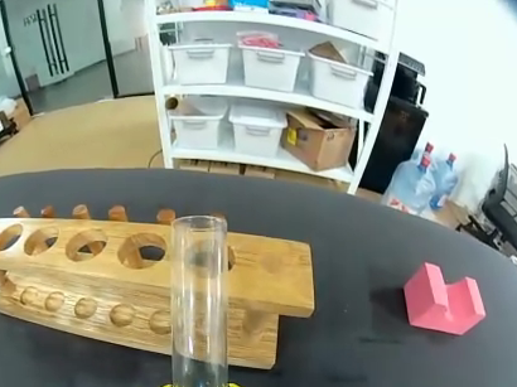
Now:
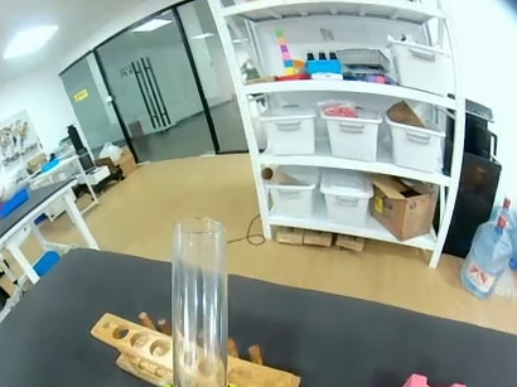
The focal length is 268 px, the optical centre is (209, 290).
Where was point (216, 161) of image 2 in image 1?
[115, 105]
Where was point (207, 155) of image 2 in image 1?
[105, 100]
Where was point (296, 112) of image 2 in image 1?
[210, 43]
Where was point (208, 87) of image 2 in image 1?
[114, 30]
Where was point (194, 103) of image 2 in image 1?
[97, 50]
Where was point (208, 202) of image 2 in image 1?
[105, 143]
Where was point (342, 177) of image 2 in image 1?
[253, 109]
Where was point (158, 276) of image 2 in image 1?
[48, 184]
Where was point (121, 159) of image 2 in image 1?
[15, 112]
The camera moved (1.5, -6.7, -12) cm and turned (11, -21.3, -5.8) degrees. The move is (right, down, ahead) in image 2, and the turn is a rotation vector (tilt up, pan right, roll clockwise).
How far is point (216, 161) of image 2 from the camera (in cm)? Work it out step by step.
Same point in image 1: (115, 105)
Lens distortion: too large to triangulate
Depth by eye ≈ 311.6 cm
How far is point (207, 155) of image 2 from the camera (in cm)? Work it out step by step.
Same point in image 1: (105, 100)
Lens distortion: too large to triangulate
Depth by eye ≈ 338.4 cm
